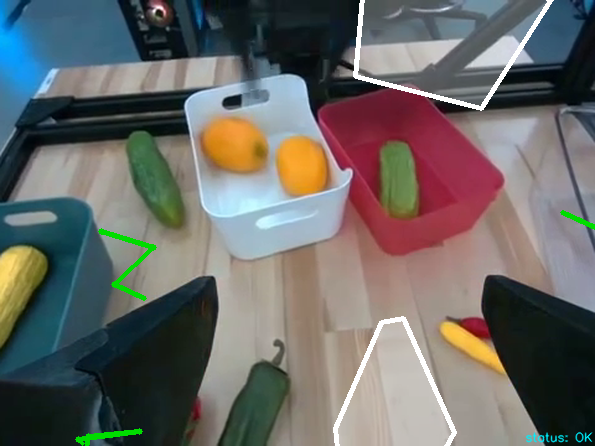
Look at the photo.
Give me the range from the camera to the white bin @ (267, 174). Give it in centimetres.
47.9
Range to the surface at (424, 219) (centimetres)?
36.3
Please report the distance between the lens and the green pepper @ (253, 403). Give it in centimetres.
29.7
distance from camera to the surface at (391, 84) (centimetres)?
56.9
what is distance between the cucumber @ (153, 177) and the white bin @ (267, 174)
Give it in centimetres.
12.7
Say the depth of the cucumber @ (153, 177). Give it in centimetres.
44.6
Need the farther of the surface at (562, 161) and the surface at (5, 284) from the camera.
surface at (562, 161)
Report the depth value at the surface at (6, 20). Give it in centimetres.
281.7
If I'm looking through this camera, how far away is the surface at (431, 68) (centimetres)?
49.9
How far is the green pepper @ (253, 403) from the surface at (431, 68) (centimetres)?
43.5
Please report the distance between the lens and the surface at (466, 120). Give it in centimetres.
53.0
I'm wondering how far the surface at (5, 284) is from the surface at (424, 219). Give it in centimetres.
38.3
